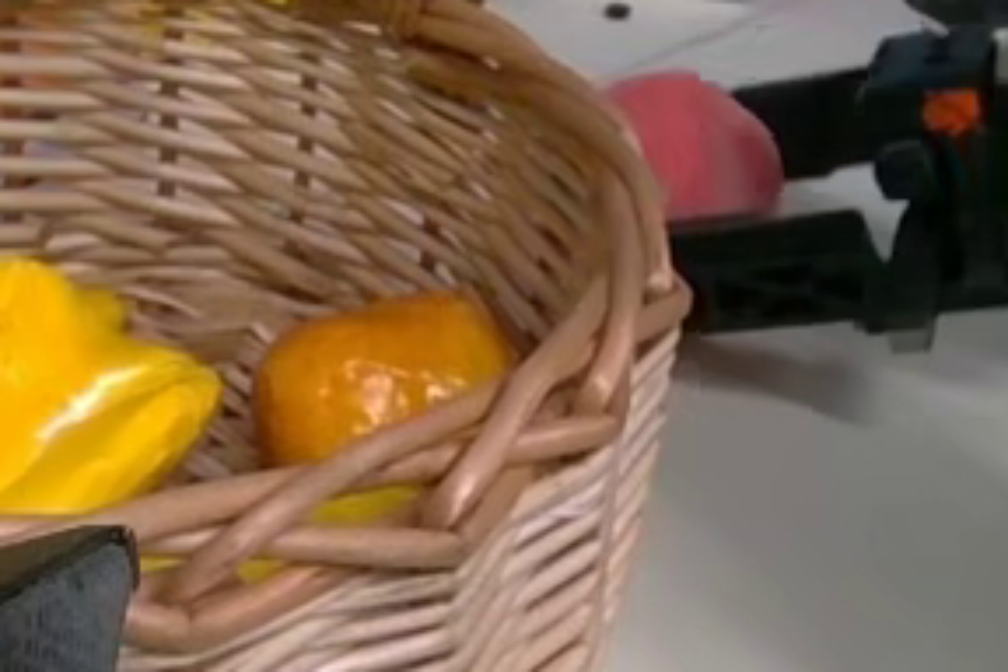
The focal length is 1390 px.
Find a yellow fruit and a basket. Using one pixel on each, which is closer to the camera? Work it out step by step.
Yellow fruit: pixel (341, 376), depth ≈ 24.7 cm
Basket: pixel (253, 131), depth ≈ 29.7 cm
Compare the depths: 24.7 < 29.7
Closer: yellow fruit
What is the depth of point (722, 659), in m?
0.27
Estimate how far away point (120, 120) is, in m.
0.30
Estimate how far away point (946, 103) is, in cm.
30.0
